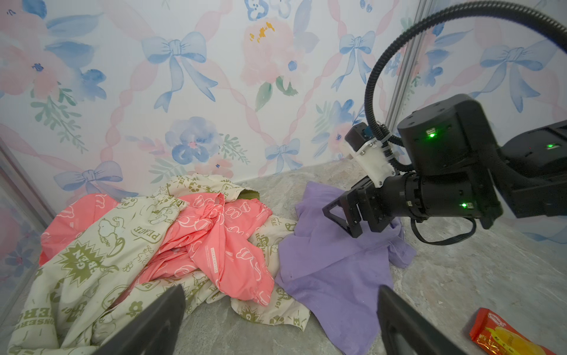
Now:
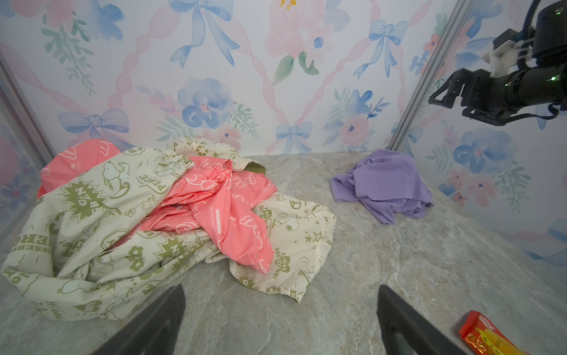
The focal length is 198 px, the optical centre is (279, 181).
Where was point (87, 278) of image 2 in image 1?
[91, 341]
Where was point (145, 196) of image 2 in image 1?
[140, 249]
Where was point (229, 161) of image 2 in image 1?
[221, 195]
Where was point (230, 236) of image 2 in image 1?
[228, 273]
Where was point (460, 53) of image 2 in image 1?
[430, 50]
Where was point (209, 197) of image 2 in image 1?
[204, 235]
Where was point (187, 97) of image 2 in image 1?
[174, 138]
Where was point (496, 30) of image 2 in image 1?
[460, 25]
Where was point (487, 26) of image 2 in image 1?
[450, 23]
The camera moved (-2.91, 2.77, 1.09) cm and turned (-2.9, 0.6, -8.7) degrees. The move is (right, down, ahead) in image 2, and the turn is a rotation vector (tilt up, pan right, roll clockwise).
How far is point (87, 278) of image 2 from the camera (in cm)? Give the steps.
Same point in image 1: (91, 341)
Lens distortion: small, but non-square pixels can throw off triangulation
Depth by eye ≈ 27.5 cm
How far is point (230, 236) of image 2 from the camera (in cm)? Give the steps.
Same point in image 1: (228, 273)
Lens distortion: small, but non-square pixels can throw off triangulation
Depth by eye ≈ 32.8 cm
